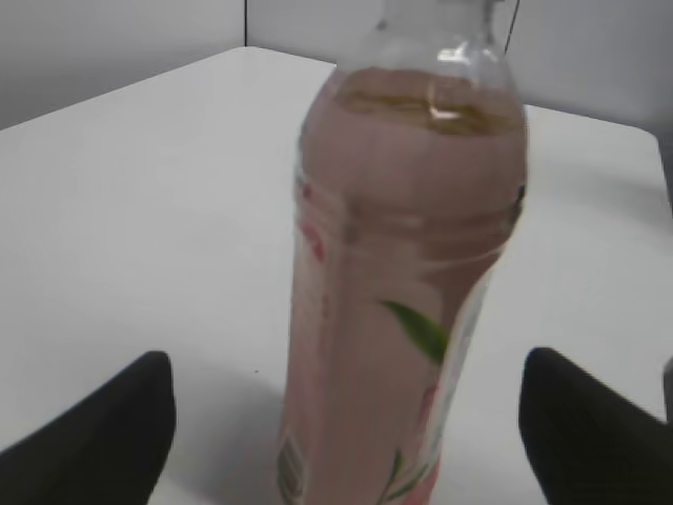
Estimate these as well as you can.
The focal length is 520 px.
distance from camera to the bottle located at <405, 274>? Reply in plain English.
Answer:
Looking through the camera, the bottle located at <405, 274> is about 11.8 cm away.
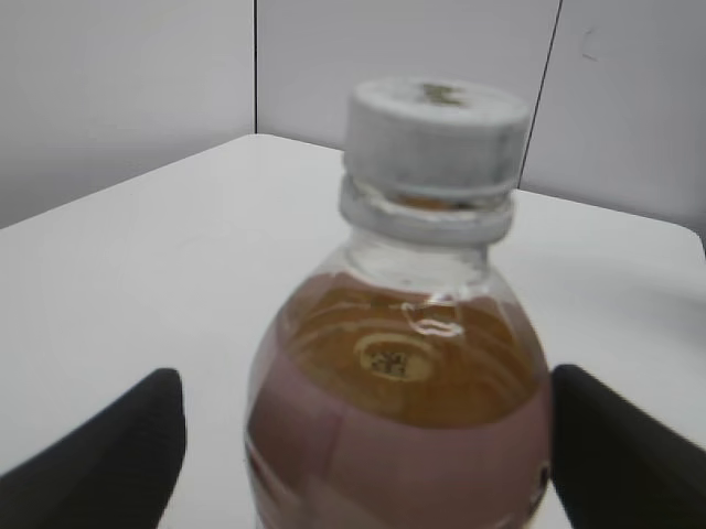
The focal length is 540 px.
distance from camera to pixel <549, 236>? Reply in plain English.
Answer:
Looking through the camera, pixel <549, 236> is about 56.4 cm away.
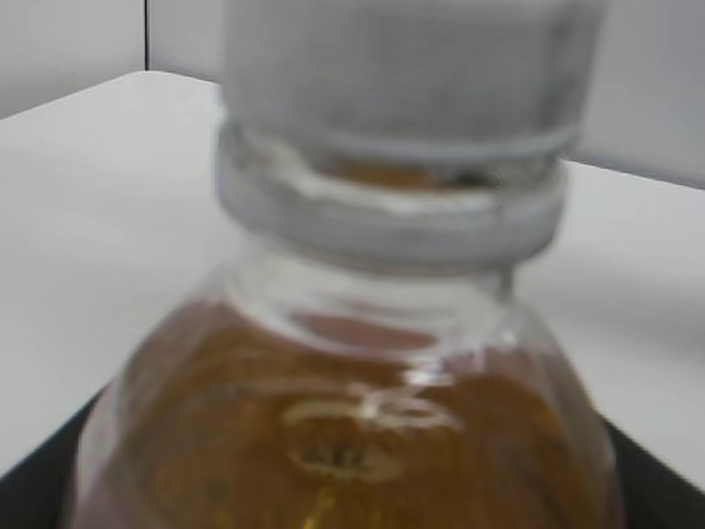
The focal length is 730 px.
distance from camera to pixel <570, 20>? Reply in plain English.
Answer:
Looking through the camera, pixel <570, 20> is about 59.5 cm away.
